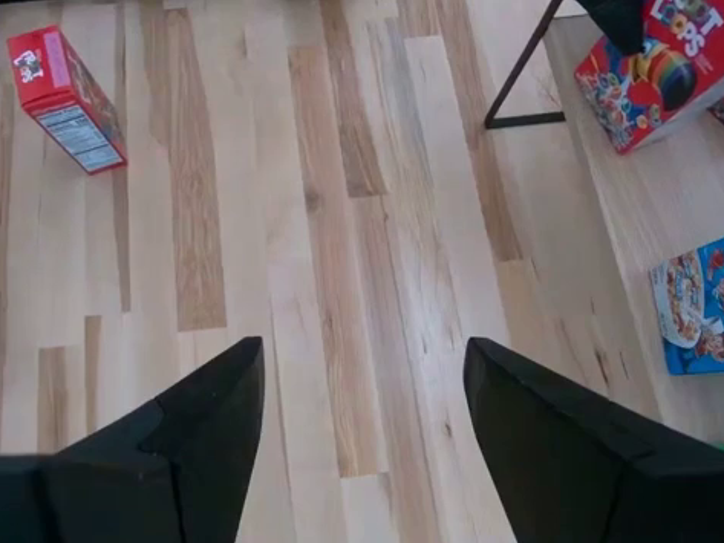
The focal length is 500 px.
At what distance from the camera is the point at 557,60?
1.286 feet

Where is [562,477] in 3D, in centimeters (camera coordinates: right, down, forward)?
(2.8, 2.9, 7.3)

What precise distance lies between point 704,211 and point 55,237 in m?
0.553

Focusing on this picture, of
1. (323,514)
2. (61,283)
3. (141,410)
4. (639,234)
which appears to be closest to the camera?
(141,410)

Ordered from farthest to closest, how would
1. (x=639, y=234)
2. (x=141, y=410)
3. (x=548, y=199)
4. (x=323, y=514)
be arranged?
(x=548, y=199)
(x=323, y=514)
(x=639, y=234)
(x=141, y=410)

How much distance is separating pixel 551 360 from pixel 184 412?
1.514 feet

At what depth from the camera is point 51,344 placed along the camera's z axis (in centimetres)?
44.0

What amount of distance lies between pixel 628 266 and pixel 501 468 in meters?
0.302

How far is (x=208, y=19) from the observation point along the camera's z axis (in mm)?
551

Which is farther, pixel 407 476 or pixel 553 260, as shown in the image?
pixel 553 260

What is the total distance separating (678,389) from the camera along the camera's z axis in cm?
32.8

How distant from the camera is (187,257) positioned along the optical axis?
474 mm

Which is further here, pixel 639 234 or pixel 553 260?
pixel 553 260

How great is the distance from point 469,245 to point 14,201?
1.517 ft

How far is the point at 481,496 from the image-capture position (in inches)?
17.29

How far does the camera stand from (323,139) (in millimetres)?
521

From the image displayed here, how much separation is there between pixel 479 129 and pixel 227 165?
270 mm

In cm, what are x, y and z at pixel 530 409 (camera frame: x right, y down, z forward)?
(2.6, 2.2, 8.0)

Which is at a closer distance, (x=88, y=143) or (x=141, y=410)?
(x=141, y=410)

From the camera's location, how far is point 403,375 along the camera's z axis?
18.19 inches

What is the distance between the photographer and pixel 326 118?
528 millimetres

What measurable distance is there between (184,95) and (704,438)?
538 mm

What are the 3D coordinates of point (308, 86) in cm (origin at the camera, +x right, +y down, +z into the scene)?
(-5.9, -20.2, 53.7)
